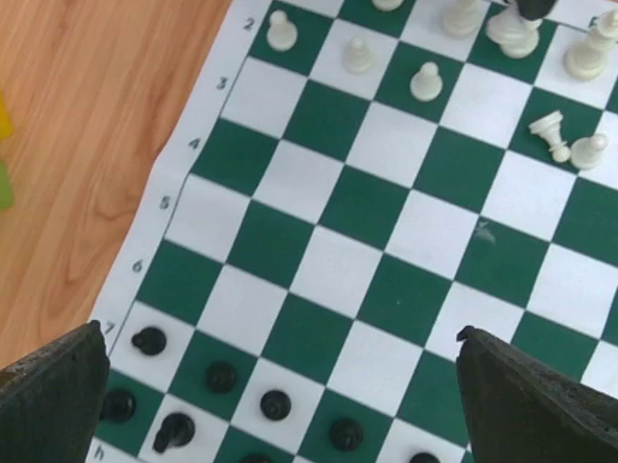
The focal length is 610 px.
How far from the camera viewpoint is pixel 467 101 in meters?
0.33

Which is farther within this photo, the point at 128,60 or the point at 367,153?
the point at 128,60

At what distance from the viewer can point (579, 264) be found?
30.5cm

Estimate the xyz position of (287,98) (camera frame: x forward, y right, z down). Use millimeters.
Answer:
(337, -12, -72)

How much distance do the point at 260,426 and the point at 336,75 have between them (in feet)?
0.62

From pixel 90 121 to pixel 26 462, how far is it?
0.916 ft

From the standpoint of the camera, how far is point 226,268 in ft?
1.05

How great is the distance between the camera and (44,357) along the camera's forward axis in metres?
0.11

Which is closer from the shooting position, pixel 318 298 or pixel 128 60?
pixel 318 298

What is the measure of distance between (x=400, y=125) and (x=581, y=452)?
255 mm

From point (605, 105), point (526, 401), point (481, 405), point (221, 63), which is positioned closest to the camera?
point (526, 401)

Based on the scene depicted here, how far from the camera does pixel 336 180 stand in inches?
12.79

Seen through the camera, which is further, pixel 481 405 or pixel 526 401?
pixel 481 405

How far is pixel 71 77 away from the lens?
1.158 ft

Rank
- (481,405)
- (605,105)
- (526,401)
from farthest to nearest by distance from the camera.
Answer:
1. (605,105)
2. (481,405)
3. (526,401)

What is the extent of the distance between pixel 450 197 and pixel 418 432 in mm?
119

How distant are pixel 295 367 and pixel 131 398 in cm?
8.7

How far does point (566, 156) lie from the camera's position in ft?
1.02

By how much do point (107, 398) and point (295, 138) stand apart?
0.554 feet

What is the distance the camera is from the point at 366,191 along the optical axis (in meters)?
0.32

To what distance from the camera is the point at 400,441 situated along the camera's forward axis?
29.7cm

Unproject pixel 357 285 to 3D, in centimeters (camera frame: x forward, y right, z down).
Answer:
(31.3, 2.5, 2.8)

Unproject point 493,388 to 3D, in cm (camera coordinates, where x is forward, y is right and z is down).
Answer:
(12.4, 3.7, 3.2)
